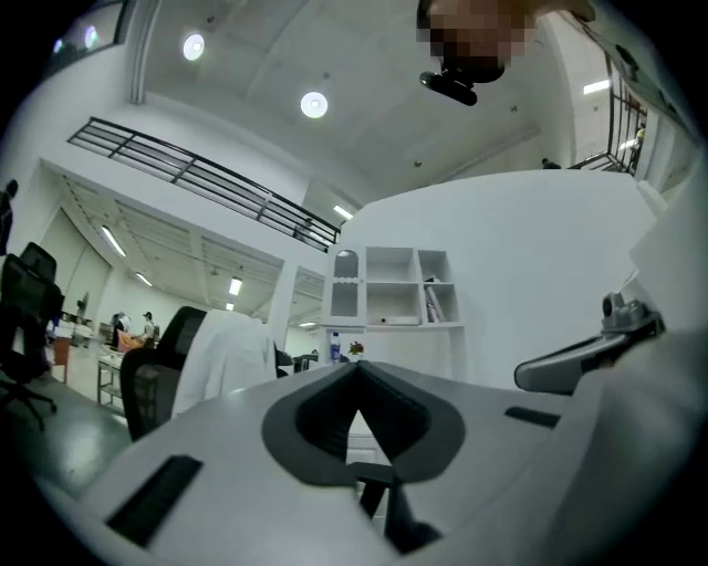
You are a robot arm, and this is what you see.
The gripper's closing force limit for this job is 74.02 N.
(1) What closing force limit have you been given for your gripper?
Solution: 74.02 N
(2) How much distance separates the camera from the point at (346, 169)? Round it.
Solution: 405 cm
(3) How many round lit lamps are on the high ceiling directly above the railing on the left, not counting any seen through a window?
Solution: Two
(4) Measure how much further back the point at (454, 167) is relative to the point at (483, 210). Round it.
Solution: 275 cm
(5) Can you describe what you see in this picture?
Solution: A fisheye view of a bright white workspace with a high ceiling, a railed upper level, black office chairs, one with a white garment over it, a white shelving unit, people working in the background, and a black and grey gripper in front.
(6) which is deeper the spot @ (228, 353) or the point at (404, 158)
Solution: the point at (404, 158)
